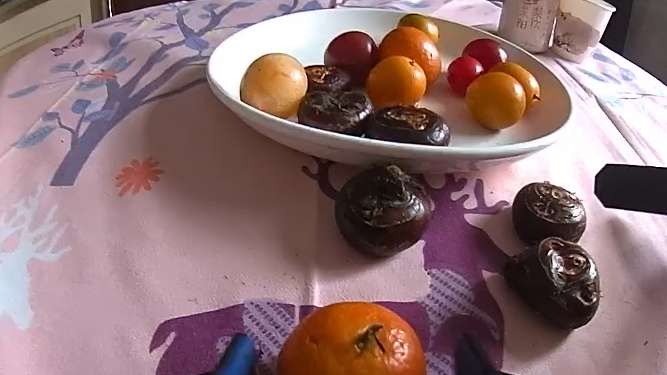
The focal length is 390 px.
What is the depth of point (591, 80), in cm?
34.1
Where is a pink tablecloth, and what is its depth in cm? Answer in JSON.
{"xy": [42, 283], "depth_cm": 14.8}
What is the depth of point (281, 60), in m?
0.19
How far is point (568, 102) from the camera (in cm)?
22.4
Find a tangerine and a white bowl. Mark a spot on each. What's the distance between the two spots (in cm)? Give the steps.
Tangerine: pixel (352, 372), depth ≈ 9.9 cm
White bowl: pixel (246, 99), depth ≈ 19.5 cm
Difference across the image ≈ 12.6 cm
Depth difference = 19.5 - 9.9 = 9.6 cm
Straight-line distance = √(difference across the image² + depth difference²) = √(12.6² + 9.6²) = 15.8 cm
